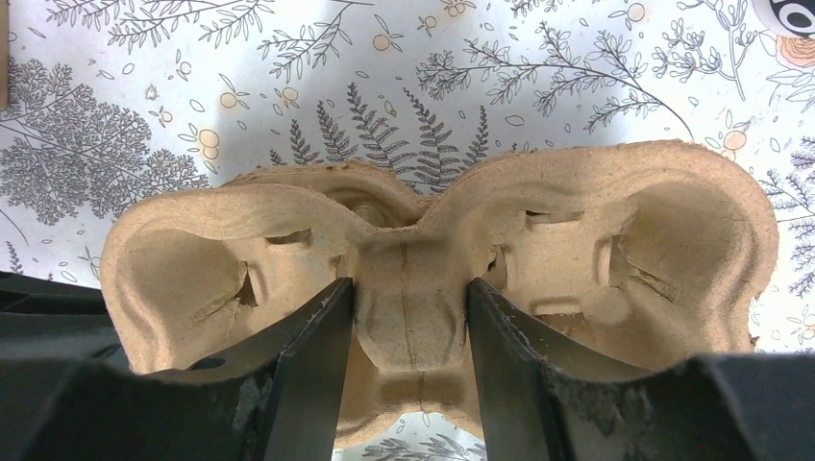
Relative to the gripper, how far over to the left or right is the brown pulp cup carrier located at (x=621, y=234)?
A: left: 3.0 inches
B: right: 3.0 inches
B
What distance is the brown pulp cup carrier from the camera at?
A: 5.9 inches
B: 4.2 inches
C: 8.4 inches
A
